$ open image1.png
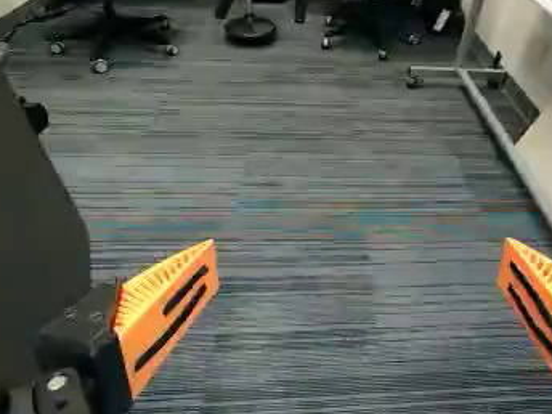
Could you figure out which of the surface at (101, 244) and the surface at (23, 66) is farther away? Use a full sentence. As for the surface at (101, 244) and the surface at (23, 66), the farther away is the surface at (23, 66).
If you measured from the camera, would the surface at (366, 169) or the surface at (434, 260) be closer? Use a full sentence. When the surface at (366, 169) and the surface at (434, 260) are compared by distance to the camera, the closer is the surface at (434, 260).
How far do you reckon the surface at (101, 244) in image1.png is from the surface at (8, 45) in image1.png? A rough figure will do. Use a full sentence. The distance separating the surface at (101, 244) in image1.png and the surface at (8, 45) in image1.png is roughly 1.7 metres.
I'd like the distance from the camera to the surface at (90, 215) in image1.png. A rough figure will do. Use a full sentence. The surface at (90, 215) in image1.png sits 1.4 metres from the camera.
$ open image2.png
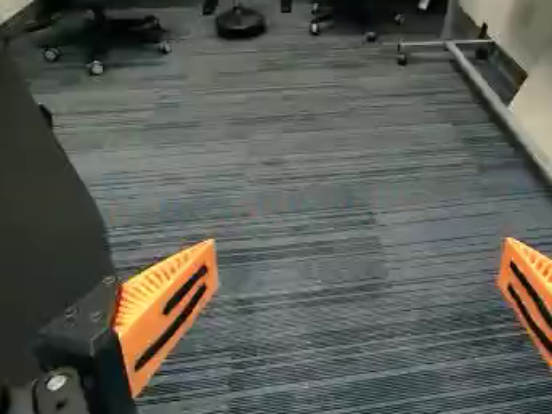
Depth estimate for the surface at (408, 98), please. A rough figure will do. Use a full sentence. Seen from the camera, the surface at (408, 98) lies at a depth of 1.7 metres.
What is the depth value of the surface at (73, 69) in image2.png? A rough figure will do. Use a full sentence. The surface at (73, 69) in image2.png lies at roughly 2.2 metres from the camera.
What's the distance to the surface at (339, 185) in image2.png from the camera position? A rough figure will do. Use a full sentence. From the lens, the surface at (339, 185) in image2.png is about 1.4 metres away.
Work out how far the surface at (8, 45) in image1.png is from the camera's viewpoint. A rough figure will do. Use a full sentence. The surface at (8, 45) in image1.png has a depth from the camera of 2.3 metres.
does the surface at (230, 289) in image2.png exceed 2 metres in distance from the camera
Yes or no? no
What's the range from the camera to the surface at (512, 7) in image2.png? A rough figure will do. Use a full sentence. From the lens, the surface at (512, 7) in image2.png is about 1.6 metres away.
